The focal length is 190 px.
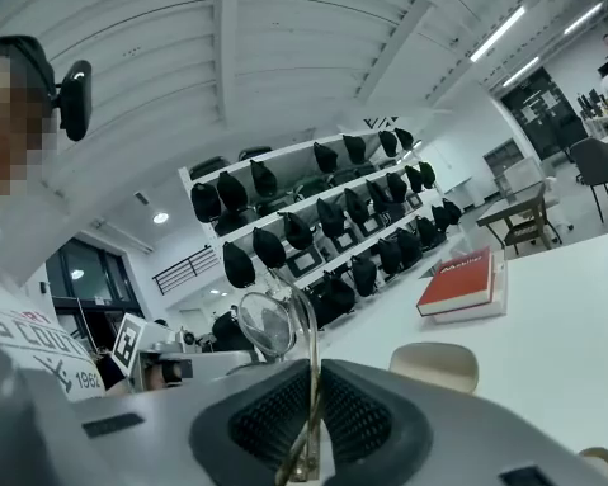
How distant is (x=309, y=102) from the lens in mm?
2197

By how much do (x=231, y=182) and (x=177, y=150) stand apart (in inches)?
46.44

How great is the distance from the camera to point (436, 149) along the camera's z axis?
4.165 m

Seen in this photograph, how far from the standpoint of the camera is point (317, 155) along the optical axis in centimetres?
126.4

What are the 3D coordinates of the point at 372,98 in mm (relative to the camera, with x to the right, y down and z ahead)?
(1017, -2288, 2531)

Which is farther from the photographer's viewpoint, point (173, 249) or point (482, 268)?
point (173, 249)

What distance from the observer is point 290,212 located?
1.123 m

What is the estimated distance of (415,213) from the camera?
1386 mm

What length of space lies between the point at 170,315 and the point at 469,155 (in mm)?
9858

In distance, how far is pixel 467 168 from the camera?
3.643 metres

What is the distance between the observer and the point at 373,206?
4.313 feet

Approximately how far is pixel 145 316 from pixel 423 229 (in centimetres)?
672.0

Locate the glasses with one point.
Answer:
(269, 325)

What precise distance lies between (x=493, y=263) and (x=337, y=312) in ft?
2.651

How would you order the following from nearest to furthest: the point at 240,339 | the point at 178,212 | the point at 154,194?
the point at 240,339
the point at 154,194
the point at 178,212

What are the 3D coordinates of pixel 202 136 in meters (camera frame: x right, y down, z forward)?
(-1.035, -1.090, 1.737)

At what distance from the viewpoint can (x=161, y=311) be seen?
5244 millimetres

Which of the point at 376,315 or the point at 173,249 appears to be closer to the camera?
the point at 376,315
